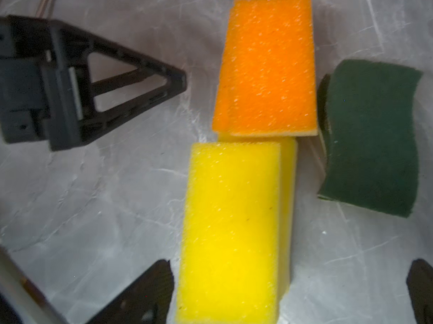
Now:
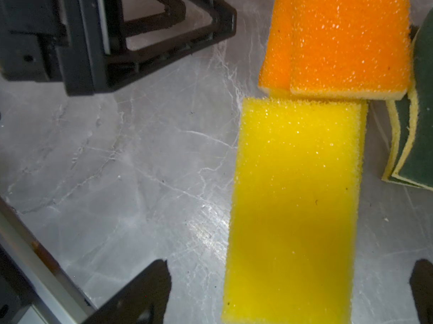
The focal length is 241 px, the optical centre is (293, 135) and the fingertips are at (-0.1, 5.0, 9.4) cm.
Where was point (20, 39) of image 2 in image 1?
[17, 114]
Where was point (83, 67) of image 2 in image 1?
[63, 131]
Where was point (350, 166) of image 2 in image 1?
[272, 190]
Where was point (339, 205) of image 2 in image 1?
[265, 221]
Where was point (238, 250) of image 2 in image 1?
[188, 263]
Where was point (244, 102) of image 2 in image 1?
[193, 145]
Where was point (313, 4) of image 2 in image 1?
[244, 68]
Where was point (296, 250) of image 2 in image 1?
[232, 261]
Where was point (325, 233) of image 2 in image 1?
[255, 245]
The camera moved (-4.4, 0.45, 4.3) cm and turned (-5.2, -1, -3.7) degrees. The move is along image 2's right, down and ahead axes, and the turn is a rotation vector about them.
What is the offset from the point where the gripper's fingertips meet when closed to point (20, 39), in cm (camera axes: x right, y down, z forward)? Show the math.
Match in image 1: (17, 114)
Lens distortion: small, but non-square pixels can throw off triangulation
Estimated depth ~ 9.4 cm
Right of the camera ~ -10.7 cm
Down from the camera ~ -3.5 cm
Offset = (right, down, depth) - fingertips = (-10.7, -3.5, 9.4) - (-0.1, 5.0, 9.4) = (-10.6, -8.5, 0.0) cm
Would closing now pinch that exact spot? no
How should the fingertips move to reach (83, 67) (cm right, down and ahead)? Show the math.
Match in image 1: (63, 131)
Lens distortion: small, but non-square pixels can throw off triangulation
Estimated depth ~ 9.6 cm
Right of the camera = (x - centre x) * depth / focal length = (83 - 293) * 9.6 / 241 = -8.4 cm
Down from the camera = (y - centre y) * depth / focal length = (67 - 135) * 9.6 / 241 = -2.7 cm
Offset = (right, down, depth) - fingertips = (-8.4, -2.7, 9.6) - (-0.1, 5.0, 9.4) = (-8.3, -7.7, 0.2) cm
Would closing now pinch that exact spot? no
